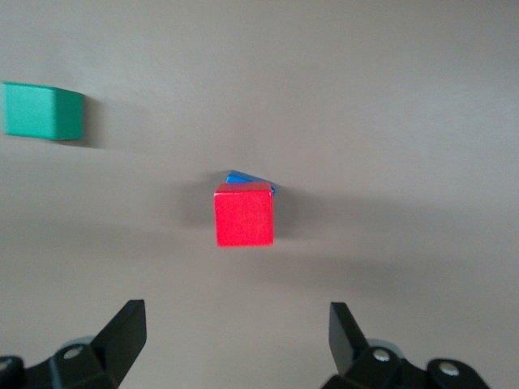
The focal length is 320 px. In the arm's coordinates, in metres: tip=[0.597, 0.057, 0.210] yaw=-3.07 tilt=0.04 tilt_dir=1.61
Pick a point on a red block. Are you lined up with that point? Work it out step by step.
Red block: pixel (244, 206)
Going straight down, the gripper lands at: (247, 245)
Gap right in the image: about -0.003 m
Gap up in the image: about 0.034 m
Image right, in the arm's axes = (cos(yaw), sin(yaw)) = (cos(-3.07), sin(-3.07)) = (-0.997, -0.072)
Image up, in the arm's axes = (-sin(yaw), cos(yaw)) = (0.072, -0.997)
Move = gap right * image right + gap up * image up = -0.003 * (-0.997, -0.072) + 0.034 * (0.072, -0.997) = (0.005, -0.034) m
Goal = tip + move = (0.597, 0.057) + (0.005, -0.034) = (0.602, 0.023) m
Length of the move = sqrt(0.005^2 + (-0.034)^2) = 0.034 m
Lined up (within 0.02 m)? 0.034 >= 0.02, so no
